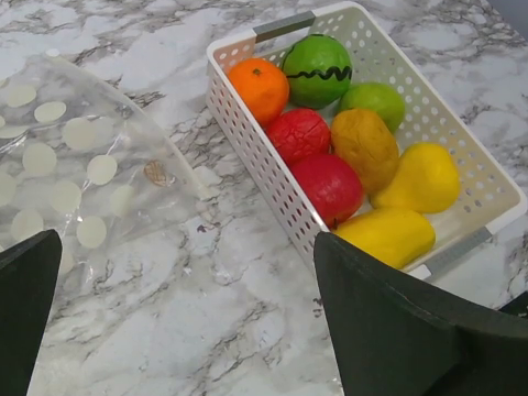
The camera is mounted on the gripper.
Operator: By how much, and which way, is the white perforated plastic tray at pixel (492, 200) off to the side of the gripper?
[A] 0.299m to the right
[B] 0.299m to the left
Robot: A
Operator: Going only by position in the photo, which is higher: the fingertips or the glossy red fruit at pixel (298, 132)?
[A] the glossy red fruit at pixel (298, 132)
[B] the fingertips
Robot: A
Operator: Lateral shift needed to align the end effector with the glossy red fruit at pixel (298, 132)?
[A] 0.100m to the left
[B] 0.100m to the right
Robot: B
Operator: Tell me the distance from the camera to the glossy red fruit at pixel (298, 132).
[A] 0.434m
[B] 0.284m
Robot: A
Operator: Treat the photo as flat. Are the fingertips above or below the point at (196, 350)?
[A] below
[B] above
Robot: B
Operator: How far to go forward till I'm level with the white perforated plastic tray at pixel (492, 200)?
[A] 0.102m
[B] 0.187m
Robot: B
